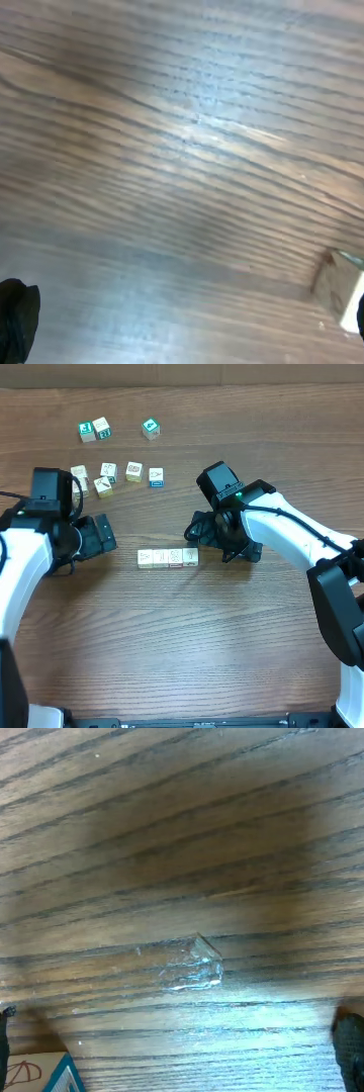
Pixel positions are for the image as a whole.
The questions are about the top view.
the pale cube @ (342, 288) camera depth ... 7 inches.
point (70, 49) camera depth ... 6 inches.
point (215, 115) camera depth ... 6 inches.
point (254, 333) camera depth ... 7 inches.
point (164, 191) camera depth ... 6 inches.
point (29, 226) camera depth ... 6 inches.
